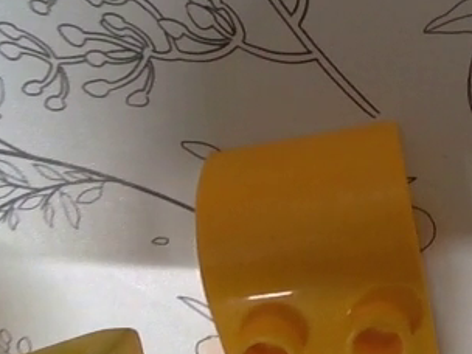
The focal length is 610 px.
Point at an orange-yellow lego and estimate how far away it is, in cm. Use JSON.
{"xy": [312, 277], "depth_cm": 8.7}
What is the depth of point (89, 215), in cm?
10.6
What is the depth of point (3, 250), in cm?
11.0
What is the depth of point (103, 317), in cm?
11.4
